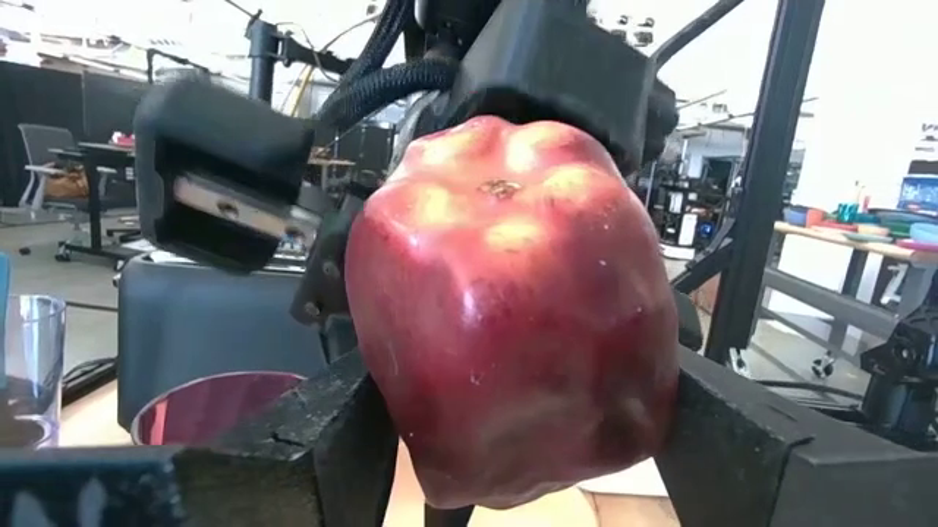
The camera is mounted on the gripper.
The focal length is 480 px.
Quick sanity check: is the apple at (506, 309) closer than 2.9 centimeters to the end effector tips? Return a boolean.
False
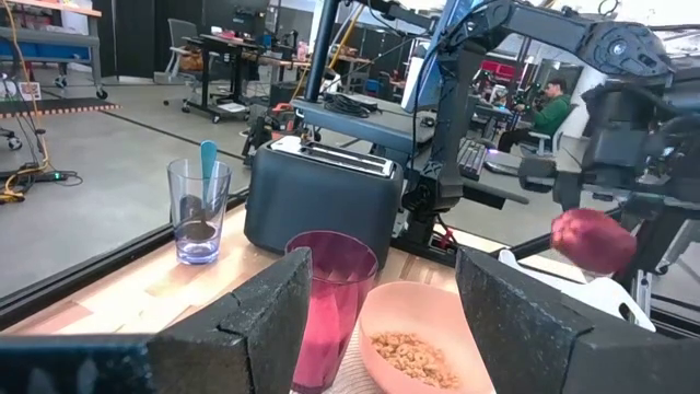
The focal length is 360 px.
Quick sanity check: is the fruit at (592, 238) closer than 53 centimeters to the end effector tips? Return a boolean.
True
